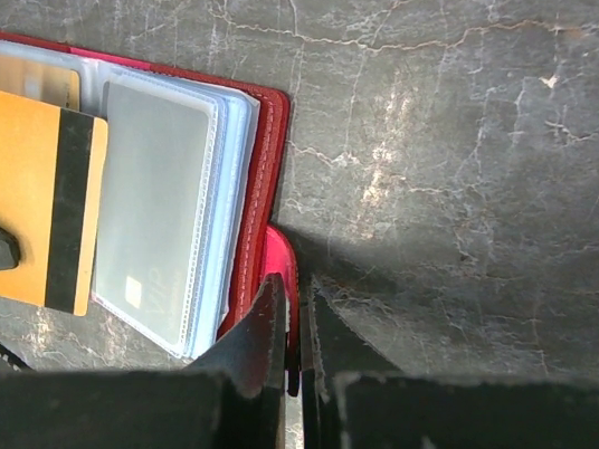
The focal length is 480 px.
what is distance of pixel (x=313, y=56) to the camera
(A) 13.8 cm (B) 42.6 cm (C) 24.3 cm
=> A
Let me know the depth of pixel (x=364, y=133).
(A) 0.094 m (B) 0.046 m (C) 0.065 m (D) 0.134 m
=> D
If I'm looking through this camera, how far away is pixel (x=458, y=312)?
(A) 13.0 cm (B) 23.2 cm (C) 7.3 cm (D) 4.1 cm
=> A
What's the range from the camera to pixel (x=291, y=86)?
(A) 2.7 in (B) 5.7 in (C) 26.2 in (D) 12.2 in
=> B
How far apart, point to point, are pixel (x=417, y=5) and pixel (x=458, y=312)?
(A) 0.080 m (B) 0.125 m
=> A
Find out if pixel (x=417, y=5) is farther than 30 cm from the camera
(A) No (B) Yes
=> A
